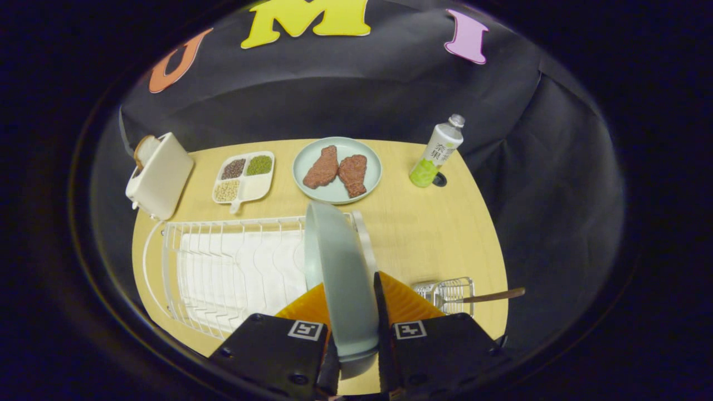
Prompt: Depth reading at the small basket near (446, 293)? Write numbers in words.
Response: twenty-seven centimetres

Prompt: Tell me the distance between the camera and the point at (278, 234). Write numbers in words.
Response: thirty-two centimetres

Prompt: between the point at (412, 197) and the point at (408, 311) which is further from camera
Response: the point at (412, 197)

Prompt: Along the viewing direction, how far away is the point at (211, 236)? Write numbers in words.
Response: twenty-eight centimetres

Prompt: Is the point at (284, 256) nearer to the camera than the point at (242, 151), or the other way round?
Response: the point at (284, 256)

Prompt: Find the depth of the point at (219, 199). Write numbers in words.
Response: thirty-four centimetres

